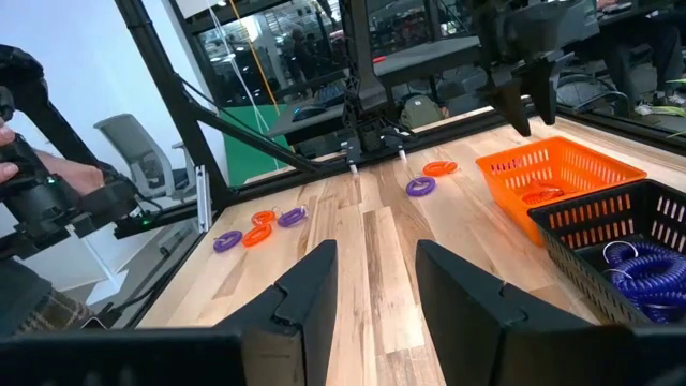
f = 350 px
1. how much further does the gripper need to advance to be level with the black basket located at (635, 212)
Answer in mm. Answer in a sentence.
Looking down the gripper's axis, the fingertips are behind the black basket located at (635, 212) by 193 mm.
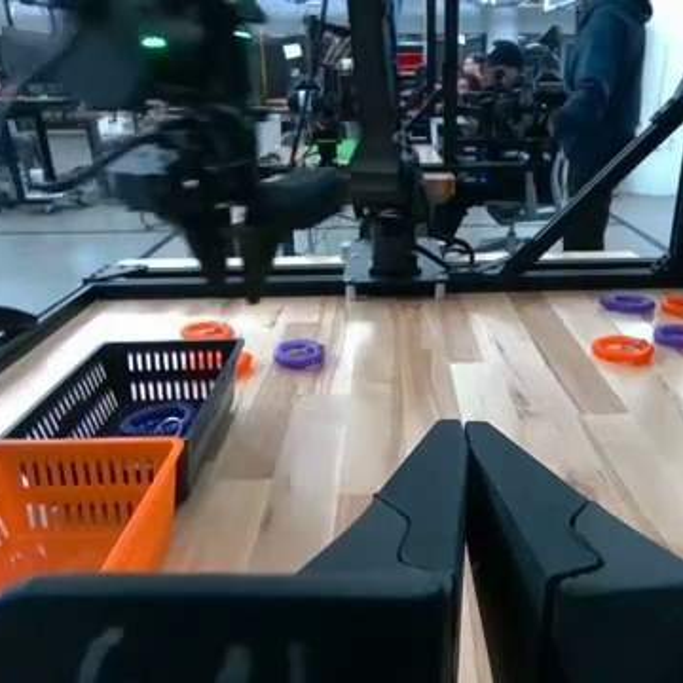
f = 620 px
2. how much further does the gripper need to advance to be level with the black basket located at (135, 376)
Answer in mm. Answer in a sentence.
Looking down the gripper's axis, the fingertips are behind the black basket located at (135, 376) by 353 mm.
